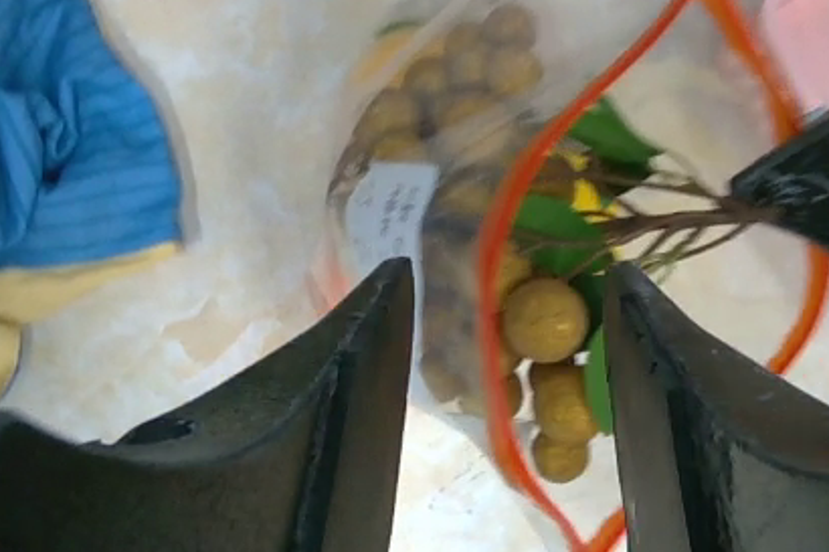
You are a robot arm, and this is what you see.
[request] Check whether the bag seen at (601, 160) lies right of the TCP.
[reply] yep
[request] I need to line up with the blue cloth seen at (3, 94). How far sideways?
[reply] left 23.2 cm
